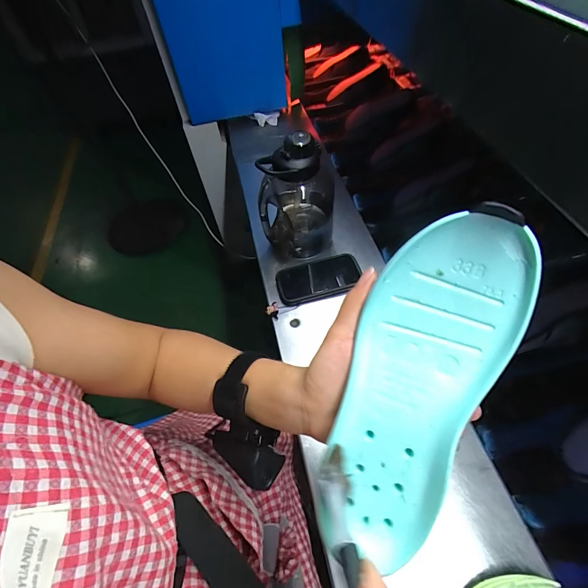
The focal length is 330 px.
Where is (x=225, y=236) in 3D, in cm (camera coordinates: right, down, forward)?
(-30.5, -25.9, 148.8)

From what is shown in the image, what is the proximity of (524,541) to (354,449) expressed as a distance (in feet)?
1.080

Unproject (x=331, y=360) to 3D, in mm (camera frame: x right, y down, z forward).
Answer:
(25, 44, 220)

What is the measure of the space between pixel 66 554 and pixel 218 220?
1.356 metres

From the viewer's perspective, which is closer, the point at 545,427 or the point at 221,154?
the point at 545,427

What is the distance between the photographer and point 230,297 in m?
1.849

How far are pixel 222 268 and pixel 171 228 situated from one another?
0.332m

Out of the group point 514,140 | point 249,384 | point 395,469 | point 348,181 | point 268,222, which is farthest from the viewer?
point 348,181

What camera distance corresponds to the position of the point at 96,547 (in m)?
0.178

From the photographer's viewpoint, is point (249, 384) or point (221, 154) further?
point (221, 154)

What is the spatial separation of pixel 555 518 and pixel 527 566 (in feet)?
0.362

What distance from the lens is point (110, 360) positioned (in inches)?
10.56

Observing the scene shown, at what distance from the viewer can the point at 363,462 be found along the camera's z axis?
0.220 metres

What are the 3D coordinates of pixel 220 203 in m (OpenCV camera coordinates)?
(-0.297, -0.370, 1.349)

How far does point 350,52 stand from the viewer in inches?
42.07

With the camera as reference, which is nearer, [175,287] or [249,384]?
[249,384]

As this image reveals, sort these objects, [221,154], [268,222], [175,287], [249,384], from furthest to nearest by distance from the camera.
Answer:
[175,287] → [221,154] → [268,222] → [249,384]

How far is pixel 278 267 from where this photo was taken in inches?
25.52

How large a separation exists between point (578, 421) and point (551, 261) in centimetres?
32.6

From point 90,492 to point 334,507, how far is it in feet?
0.461

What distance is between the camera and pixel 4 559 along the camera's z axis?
0.475 feet

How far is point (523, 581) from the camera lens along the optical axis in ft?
1.107

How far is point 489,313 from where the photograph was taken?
0.201 meters
